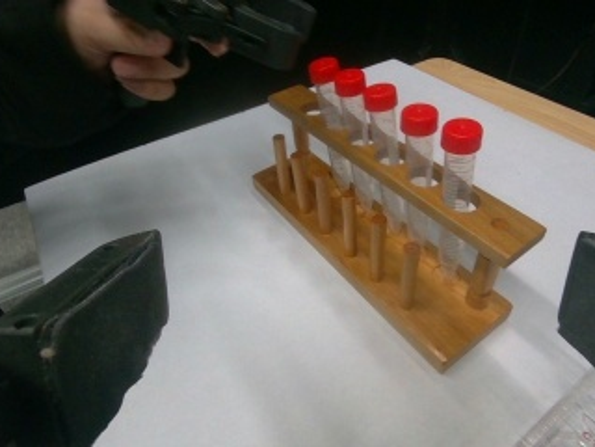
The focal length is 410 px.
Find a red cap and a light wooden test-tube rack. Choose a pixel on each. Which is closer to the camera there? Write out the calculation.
Red cap: pixel (462, 129), depth ≈ 21.0 cm
Light wooden test-tube rack: pixel (443, 311), depth ≈ 26.6 cm
Compare the depths: 21.0 < 26.6
Closer to the camera: red cap
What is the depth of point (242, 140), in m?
0.467
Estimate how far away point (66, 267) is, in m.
0.335
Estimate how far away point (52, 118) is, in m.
0.292
